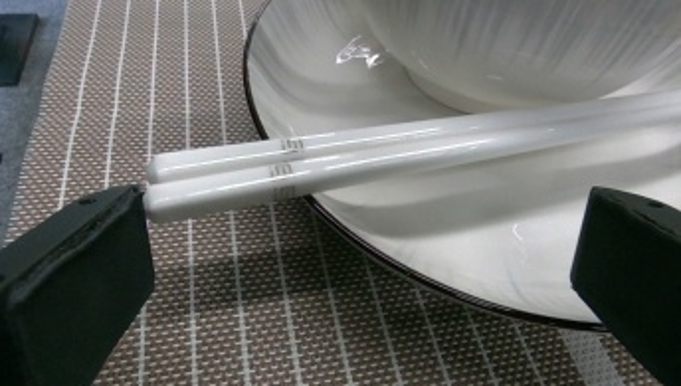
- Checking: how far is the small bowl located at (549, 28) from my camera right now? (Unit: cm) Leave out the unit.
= 10.3
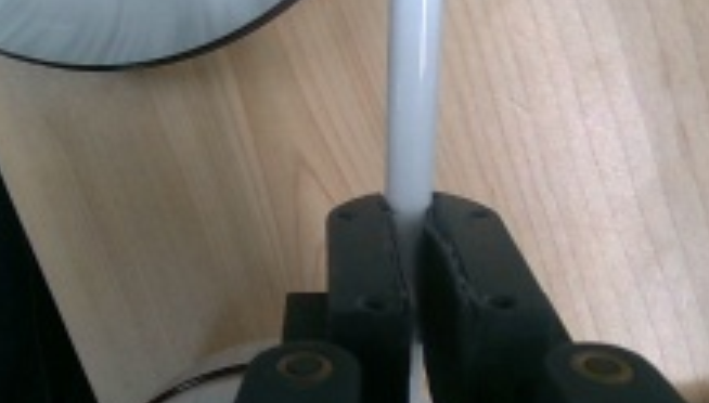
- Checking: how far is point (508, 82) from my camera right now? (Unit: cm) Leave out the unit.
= 22.9
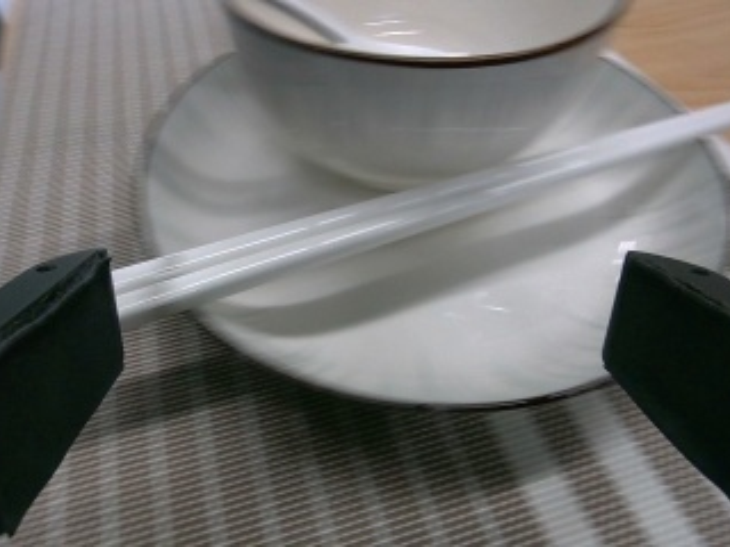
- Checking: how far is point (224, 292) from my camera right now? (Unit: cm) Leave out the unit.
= 11.9
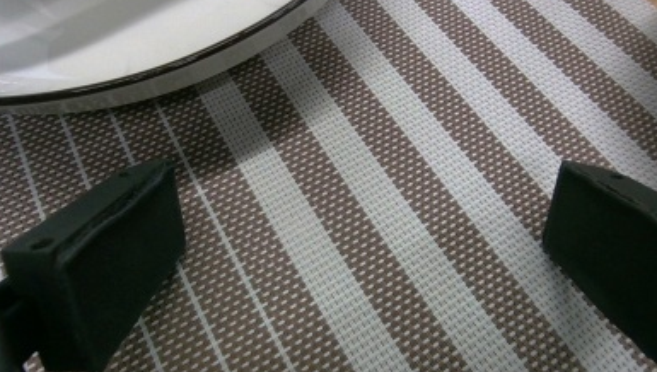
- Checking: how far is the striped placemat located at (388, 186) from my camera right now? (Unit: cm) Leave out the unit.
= 10.0
